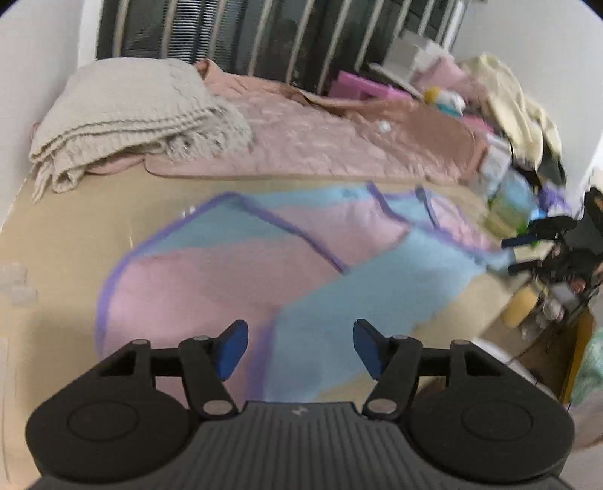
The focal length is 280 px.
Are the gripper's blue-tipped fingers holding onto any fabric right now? No, they're empty.
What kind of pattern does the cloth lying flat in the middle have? It has big blocks of pink and light blue, with purple strips along its edges and seams.
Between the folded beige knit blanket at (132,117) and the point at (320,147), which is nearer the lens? The folded beige knit blanket.
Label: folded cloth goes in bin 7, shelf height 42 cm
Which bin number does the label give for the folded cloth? The label says the folded cloth goes in bin 7.
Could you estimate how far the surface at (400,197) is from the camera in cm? 43 cm.
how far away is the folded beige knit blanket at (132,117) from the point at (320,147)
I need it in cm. 33 cm.
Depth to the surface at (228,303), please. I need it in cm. 21 cm.
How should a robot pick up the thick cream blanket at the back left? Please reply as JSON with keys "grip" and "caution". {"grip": "pinch a thick folded edge and lift slowly", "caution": "avoid snagging the loose knit or fringe"}
